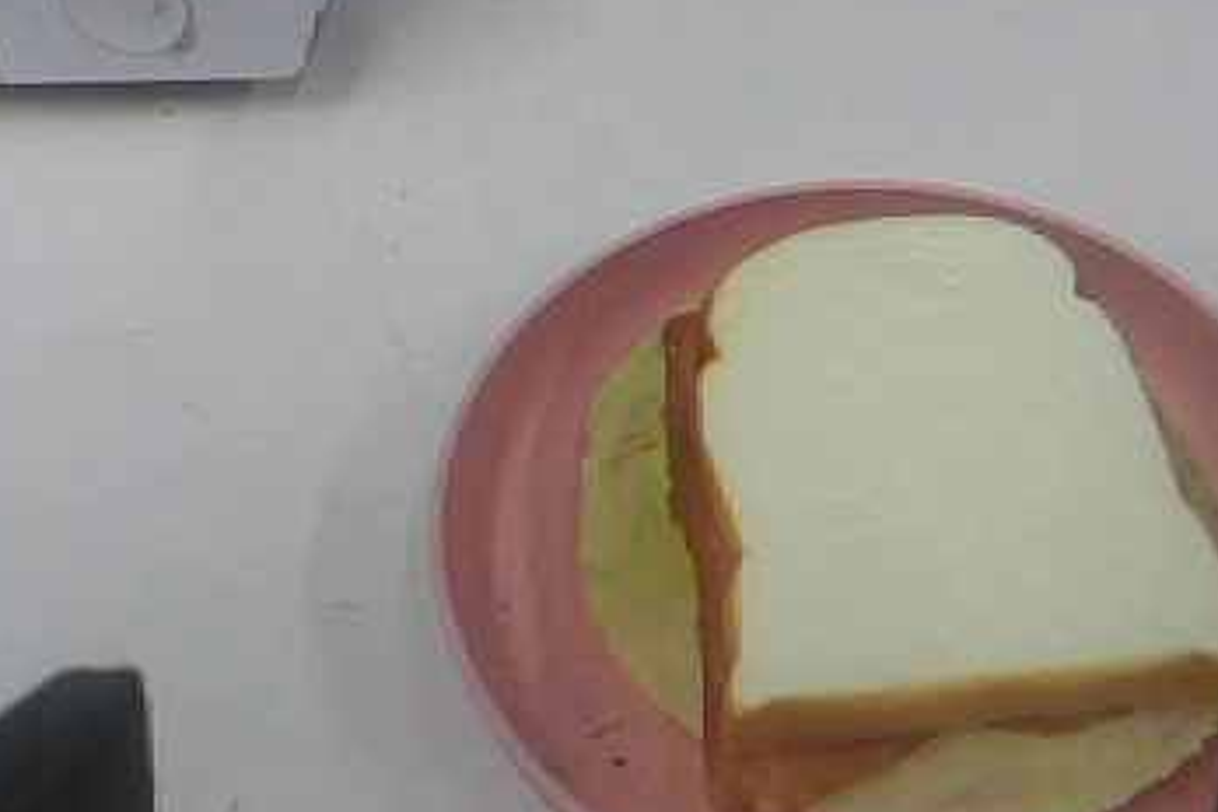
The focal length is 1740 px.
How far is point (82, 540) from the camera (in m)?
0.44
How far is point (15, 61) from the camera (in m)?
0.53
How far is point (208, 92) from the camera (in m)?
0.55
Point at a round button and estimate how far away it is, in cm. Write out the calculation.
Pixel: (120, 1)
Opposite edges: (64, 5), (187, 5)
Apparent size = 187 - 64 = 123 px
Actual size ≈ 3.6 cm
Distance from the camera = focal length * actual size / apparent size = 1740 * 3.6 / 123 = 50.9 cm
